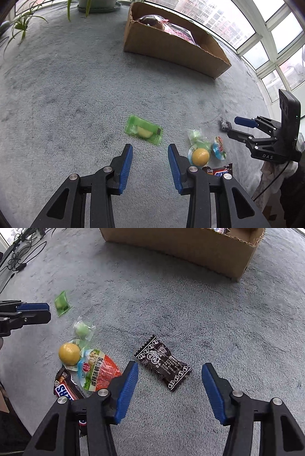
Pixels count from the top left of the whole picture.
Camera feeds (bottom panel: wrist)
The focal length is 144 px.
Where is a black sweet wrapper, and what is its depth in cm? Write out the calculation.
Position in the image: (164, 362)
Endpoints: (144, 344), (182, 380)
Apparent size = sqrt((182 - 144)^2 + (380 - 344)^2) = 52 px
Physical size: about 5.0 cm
Distance from the camera = focal length * physical size / apparent size = 144 * 5.0 / 52 = 13.8 cm
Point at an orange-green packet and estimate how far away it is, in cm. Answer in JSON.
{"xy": [98, 368], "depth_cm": 12.2}
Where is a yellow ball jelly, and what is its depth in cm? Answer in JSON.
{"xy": [68, 353], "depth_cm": 13.0}
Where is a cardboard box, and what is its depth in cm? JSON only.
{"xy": [181, 237], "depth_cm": 14.5}
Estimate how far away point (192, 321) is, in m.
0.151
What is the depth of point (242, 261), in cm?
13.5
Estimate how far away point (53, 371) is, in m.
0.138
